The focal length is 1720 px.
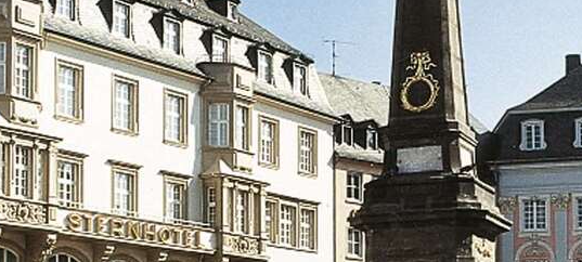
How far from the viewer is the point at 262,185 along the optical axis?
5726 centimetres

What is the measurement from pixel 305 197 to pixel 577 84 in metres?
16.8

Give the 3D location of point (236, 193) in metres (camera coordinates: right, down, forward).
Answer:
(-1.75, 2.02, 55.98)

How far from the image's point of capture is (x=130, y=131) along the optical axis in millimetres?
52470

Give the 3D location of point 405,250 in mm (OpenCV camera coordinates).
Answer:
(1637, 1708, 24508)

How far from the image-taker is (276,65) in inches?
2399

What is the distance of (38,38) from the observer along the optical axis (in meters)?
47.6

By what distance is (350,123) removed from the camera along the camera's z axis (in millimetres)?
66059

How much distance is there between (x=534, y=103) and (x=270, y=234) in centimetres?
1836

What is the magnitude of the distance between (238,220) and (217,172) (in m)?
1.93

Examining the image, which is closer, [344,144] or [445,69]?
[445,69]

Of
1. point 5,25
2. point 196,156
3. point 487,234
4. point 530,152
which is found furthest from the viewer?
point 530,152

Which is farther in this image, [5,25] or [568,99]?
[568,99]

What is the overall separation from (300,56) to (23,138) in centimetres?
1807

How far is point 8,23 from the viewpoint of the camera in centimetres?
4645

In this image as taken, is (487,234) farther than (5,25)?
No

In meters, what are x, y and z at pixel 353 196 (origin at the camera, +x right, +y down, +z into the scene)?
(2.36, 2.46, 64.61)

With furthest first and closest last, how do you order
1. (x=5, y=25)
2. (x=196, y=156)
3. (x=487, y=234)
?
(x=196, y=156), (x=5, y=25), (x=487, y=234)

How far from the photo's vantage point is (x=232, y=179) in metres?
55.5

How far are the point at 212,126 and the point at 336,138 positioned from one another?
9559 mm

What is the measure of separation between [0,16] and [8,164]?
395 centimetres

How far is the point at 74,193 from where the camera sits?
4978 cm

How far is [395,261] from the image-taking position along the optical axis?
24.5 metres
